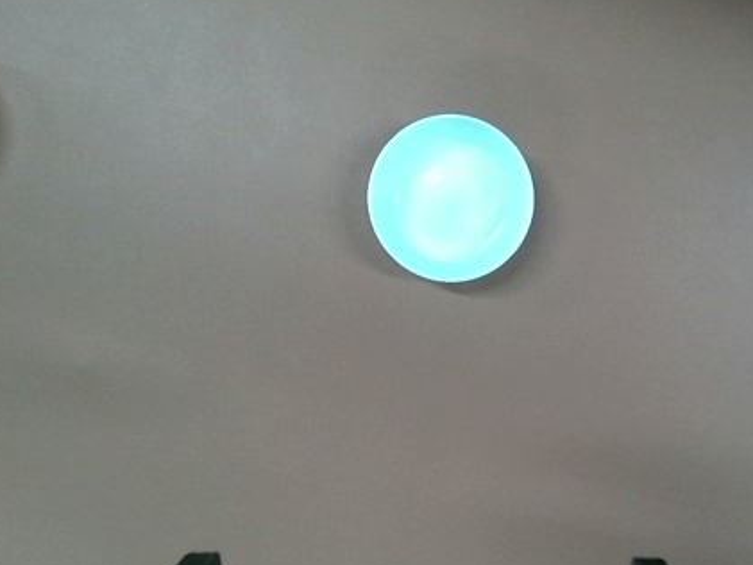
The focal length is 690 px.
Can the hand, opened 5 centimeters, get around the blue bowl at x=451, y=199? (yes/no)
No.
